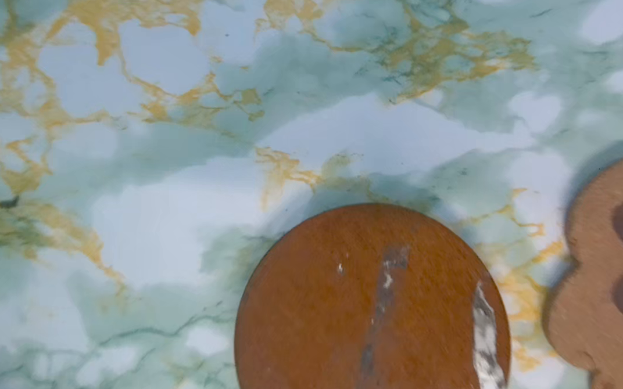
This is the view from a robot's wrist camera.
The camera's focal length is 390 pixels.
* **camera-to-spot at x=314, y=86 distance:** 16.7 centimeters
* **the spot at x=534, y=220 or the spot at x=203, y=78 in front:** The spot at x=534, y=220
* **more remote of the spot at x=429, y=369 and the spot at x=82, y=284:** The spot at x=82, y=284
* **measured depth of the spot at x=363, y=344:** 14.0 centimeters
